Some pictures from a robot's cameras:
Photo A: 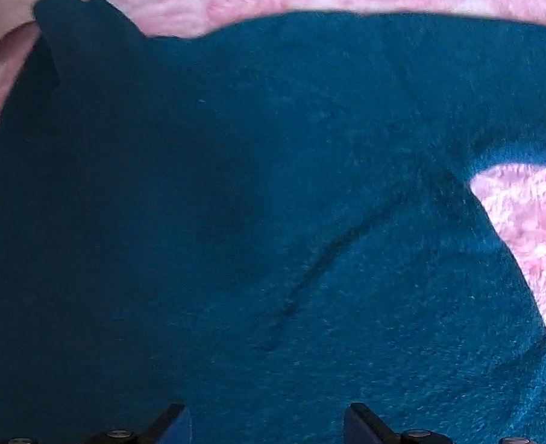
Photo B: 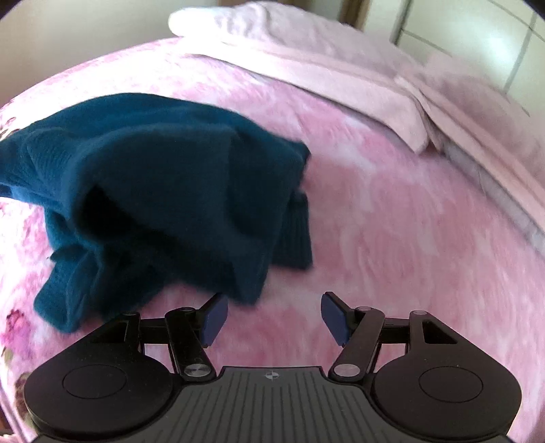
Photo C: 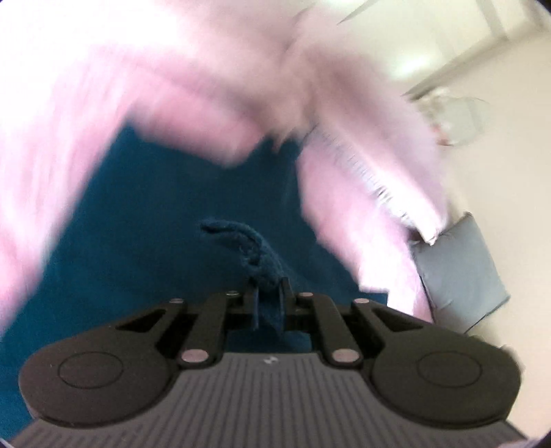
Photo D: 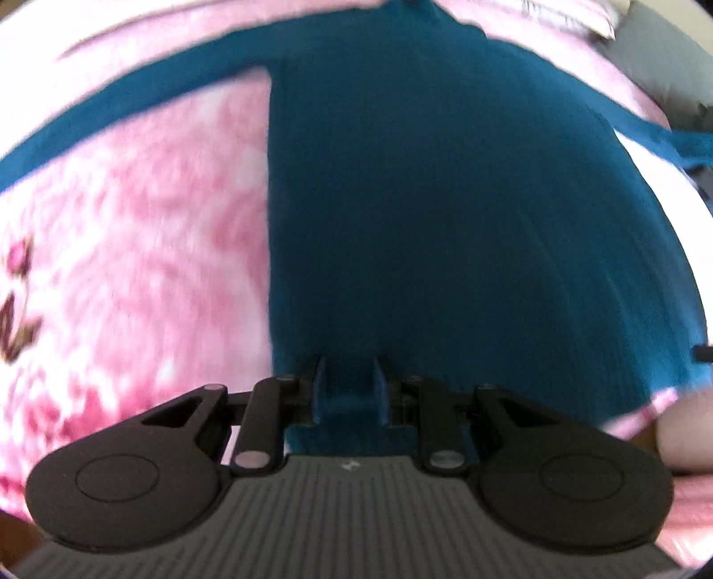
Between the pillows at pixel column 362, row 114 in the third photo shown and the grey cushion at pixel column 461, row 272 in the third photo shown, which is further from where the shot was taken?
the grey cushion
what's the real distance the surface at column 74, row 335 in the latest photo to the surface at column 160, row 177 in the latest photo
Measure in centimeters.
about 13.1 centimeters
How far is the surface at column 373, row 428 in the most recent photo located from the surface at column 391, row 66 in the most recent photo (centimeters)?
about 32.6 centimeters
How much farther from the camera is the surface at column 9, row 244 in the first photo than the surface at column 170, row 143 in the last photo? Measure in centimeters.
4.4 centimeters
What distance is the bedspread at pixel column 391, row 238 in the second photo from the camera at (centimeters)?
about 30.0 centimeters
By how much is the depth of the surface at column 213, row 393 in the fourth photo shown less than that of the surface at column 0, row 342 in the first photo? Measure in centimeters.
15.5 centimeters
